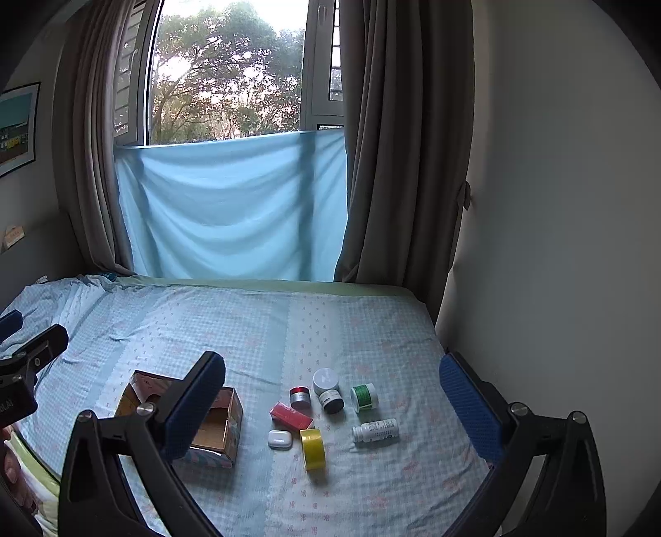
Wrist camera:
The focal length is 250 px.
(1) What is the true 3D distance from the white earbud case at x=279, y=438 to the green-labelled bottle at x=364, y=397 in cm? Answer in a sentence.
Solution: I'd say 22.3 cm.
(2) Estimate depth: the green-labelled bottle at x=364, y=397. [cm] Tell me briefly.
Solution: 54.7 cm.
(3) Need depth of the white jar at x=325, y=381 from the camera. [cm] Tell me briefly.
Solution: 61.2 cm.
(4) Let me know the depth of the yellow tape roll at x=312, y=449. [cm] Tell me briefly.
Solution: Somewhere near 42.0 cm.
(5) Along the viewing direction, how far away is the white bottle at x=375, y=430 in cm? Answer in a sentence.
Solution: That's 48.8 cm.
